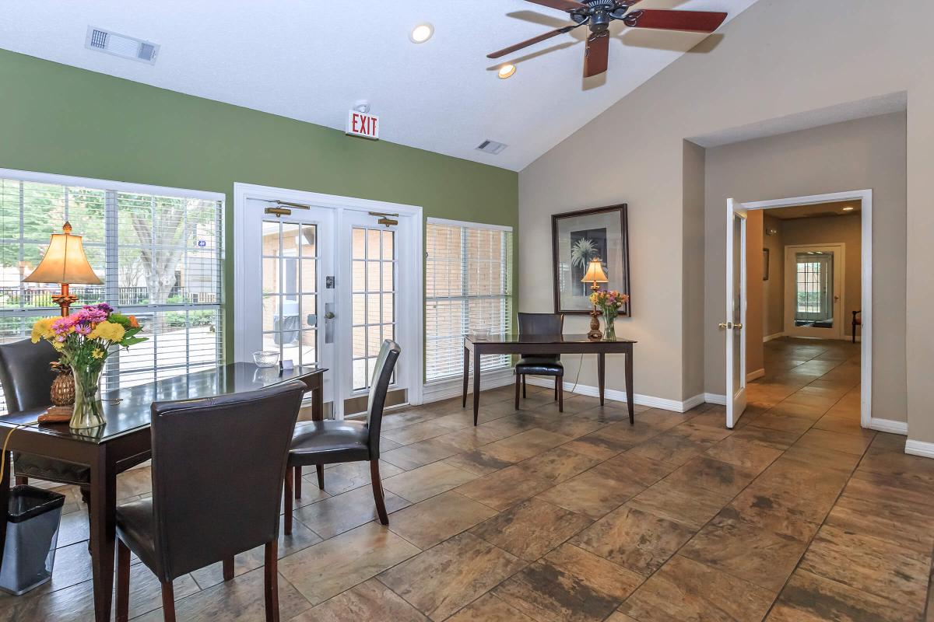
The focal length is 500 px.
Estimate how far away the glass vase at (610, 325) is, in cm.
471.1
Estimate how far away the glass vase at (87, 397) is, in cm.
191.5
